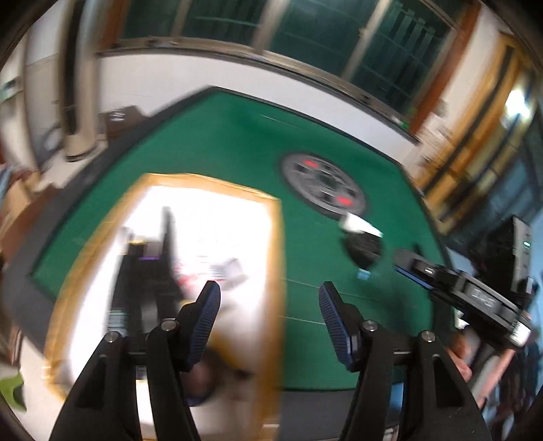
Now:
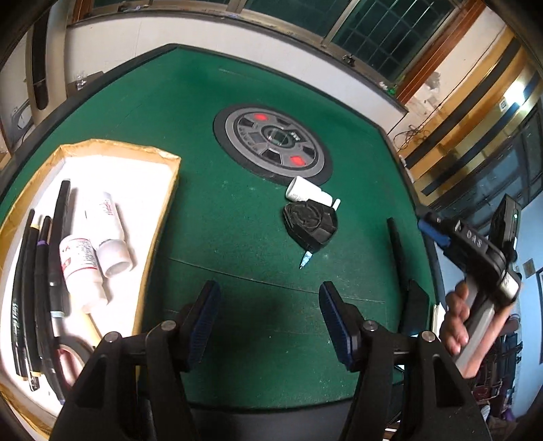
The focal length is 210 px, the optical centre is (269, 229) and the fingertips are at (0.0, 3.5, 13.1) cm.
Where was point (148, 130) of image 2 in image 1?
[220, 170]
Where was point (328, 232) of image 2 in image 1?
[378, 254]
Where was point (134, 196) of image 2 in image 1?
[234, 227]
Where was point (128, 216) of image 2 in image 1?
[233, 242]
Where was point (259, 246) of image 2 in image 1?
[328, 265]
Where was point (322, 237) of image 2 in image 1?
[375, 257]
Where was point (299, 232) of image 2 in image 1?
[358, 254]
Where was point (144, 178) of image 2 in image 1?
[240, 213]
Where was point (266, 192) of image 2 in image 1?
[327, 226]
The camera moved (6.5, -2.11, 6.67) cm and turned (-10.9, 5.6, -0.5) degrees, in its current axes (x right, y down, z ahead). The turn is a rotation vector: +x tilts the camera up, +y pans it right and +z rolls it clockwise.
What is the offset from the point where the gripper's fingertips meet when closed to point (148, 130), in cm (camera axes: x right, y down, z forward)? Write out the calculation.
Match in image 1: (220, 170)
Lens distortion: too large to triangulate
Depth by eye ≈ 23.7 cm
Right of the camera ≈ -17.3 cm
Down from the camera ≈ -14.1 cm
Offset = (right, down, depth) − fingertips = (-17.3, -14.1, 23.7) − (0.0, 3.5, 13.1) = (-17.3, -17.6, 10.6) cm
Between the fingers? no
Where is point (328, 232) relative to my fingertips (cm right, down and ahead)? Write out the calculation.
Match in image 1: (378, 254)
Lens distortion: too large to triangulate
Depth by eye ≈ 23.1 cm
Right of the camera ≈ 6.7 cm
Down from the camera ≈ 0.3 cm
Offset = (right, down, depth) − fingertips = (6.7, 0.3, 23.1) − (0.0, 3.5, 13.1) = (6.7, -3.2, 10.0) cm
Between the fingers? no
